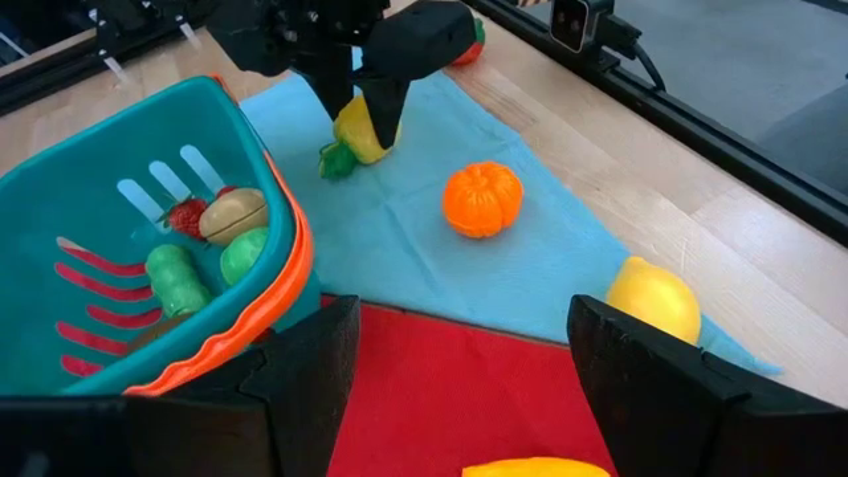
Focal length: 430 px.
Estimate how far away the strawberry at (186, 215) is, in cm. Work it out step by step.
Real span ≈ 2.9 cm
Edge pixels: (185, 233), (187, 198)
Span in pixels = √((187 − 185)² + (233 − 198)²) = 35 px
Depth = focal length × real span / span in pixels = 430 × 2.9 / 35 = 35.6 cm
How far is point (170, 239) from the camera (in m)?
0.349
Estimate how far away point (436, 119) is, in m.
0.375
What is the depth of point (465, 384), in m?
0.234
